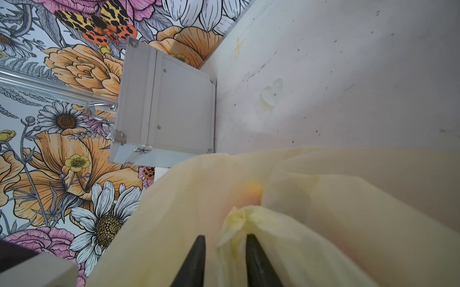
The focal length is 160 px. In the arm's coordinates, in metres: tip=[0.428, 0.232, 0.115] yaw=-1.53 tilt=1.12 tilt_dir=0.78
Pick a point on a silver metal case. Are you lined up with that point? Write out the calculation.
Silver metal case: at (174, 109)
Spot straight below the gripper: (311, 225)
Gap right in the image ~ -0.164 m
Gap up in the image ~ 0.159 m
Image right, in the arm's axes = (cos(yaw), sin(yaw)) = (cos(-1.53), sin(-1.53)) = (0.041, -0.999)
Image up, in the arm's axes = (-sin(yaw), cos(yaw)) = (0.999, 0.041)
Move = gap right * image right + gap up * image up = -0.164 * (0.041, -0.999) + 0.159 * (0.999, 0.041) = (0.152, 0.170) m
Target = tip + move = (0.428, 0.232) + (0.152, 0.170) = (0.580, 0.402) m
Distance to move = sqrt(0.152**2 + 0.170**2) = 0.228 m
Lined up (within 0.02 m)? 0.228 >= 0.02, so no
